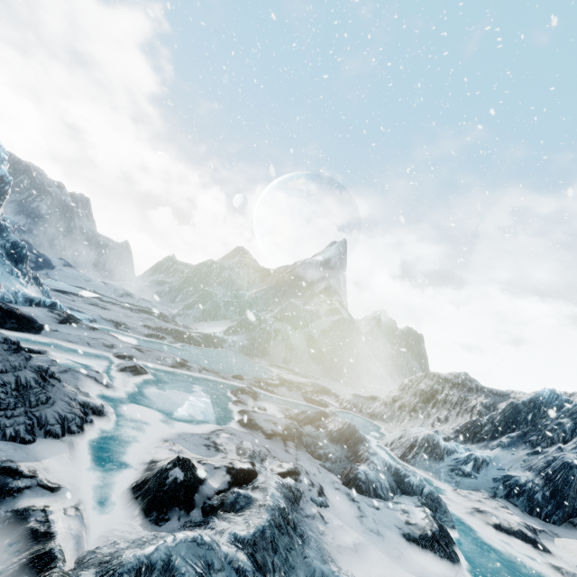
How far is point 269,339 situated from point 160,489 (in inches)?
1434

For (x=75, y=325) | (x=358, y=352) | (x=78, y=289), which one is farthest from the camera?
(x=78, y=289)

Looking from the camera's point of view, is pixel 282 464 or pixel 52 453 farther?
pixel 282 464

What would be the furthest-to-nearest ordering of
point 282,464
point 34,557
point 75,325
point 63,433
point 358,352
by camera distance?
1. point 358,352
2. point 75,325
3. point 282,464
4. point 63,433
5. point 34,557

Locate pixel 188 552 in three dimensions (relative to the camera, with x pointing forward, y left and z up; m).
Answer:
(2.97, 1.03, -2.72)

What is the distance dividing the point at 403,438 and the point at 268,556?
11.6m

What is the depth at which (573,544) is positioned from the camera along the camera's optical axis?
845 centimetres

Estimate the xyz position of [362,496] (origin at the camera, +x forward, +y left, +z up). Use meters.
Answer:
(6.70, -1.73, -4.83)

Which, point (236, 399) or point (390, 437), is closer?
point (236, 399)

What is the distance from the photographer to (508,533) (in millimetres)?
7738

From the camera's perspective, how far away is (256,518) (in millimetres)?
3926

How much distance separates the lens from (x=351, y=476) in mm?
7133

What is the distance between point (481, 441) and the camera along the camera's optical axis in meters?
14.0

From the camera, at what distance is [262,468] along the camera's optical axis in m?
5.85

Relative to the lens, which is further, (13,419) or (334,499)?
(334,499)

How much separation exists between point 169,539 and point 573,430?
17.7 meters

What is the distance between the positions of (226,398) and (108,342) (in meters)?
5.89

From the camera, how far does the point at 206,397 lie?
11.9 m

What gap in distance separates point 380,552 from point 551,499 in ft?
32.6

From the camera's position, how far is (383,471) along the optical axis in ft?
25.2

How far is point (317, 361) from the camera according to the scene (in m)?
41.5

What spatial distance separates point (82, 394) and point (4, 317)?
21.9ft

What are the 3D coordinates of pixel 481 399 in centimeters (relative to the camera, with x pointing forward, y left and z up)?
(1883, -1262, -727)
